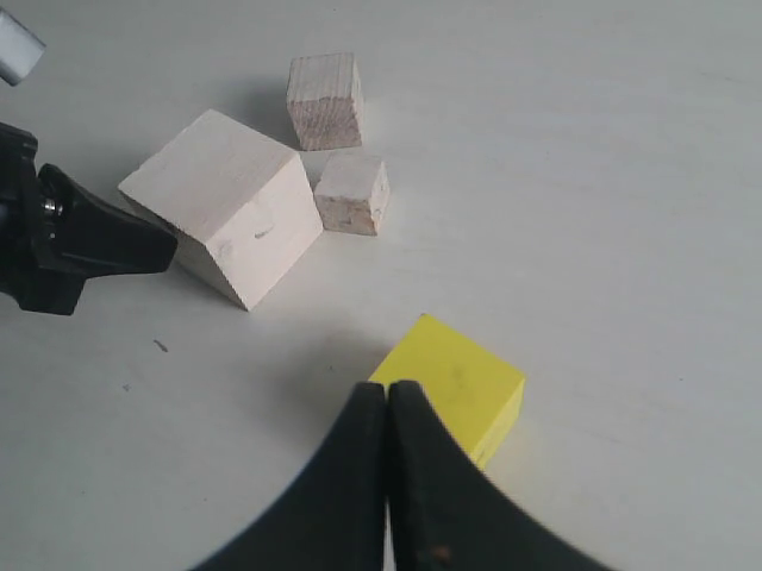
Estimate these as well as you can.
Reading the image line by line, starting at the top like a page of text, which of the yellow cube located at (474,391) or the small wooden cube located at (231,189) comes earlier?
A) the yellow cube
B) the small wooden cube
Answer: B
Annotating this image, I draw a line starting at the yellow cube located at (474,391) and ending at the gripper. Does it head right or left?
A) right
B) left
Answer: B
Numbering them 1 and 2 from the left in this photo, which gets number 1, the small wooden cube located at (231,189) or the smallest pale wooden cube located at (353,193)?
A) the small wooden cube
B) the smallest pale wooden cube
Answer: A
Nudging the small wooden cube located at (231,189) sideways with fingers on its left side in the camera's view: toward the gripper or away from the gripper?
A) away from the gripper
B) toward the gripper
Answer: B
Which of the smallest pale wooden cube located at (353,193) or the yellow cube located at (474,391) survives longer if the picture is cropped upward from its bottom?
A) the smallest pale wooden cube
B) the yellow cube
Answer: A
